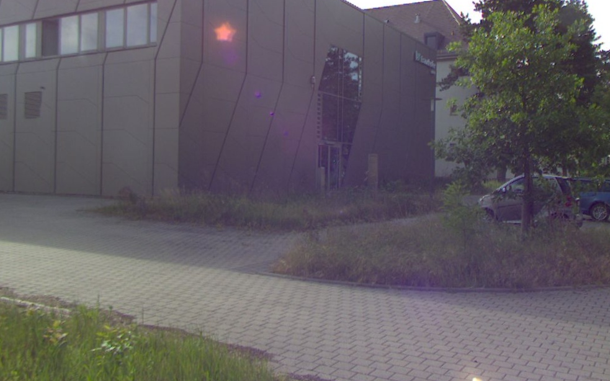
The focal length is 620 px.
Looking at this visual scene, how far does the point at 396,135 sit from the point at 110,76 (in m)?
20.2

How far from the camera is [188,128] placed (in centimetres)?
2193

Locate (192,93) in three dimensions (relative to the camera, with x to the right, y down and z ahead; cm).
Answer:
(-406, -336, 2209)

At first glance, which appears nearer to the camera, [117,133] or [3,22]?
[117,133]

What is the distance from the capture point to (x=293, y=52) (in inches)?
1097

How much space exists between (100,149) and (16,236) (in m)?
11.6

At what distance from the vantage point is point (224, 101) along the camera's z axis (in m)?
23.8

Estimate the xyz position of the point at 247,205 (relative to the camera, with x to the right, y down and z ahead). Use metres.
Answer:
(-1.44, 0.36, 15.49)

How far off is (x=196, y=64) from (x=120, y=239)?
11532mm

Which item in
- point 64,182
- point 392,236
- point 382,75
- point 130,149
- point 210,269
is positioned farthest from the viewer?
point 382,75

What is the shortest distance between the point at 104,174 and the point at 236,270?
1626 centimetres

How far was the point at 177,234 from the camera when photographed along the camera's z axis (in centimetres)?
1289

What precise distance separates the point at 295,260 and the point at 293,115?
1963cm

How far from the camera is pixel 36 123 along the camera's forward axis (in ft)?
83.4

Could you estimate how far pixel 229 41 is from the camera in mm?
23864

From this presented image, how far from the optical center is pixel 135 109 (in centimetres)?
2263

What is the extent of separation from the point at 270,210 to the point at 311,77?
586 inches

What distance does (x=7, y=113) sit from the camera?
26.5 metres

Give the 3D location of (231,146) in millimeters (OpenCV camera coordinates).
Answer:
(-2859, -1679, 24166)

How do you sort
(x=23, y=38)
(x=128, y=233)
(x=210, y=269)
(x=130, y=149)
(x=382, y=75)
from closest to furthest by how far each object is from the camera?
(x=210, y=269)
(x=128, y=233)
(x=130, y=149)
(x=23, y=38)
(x=382, y=75)

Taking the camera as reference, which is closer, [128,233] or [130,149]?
[128,233]

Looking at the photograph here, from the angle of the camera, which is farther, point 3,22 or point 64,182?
point 3,22

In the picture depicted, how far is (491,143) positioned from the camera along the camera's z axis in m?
12.9
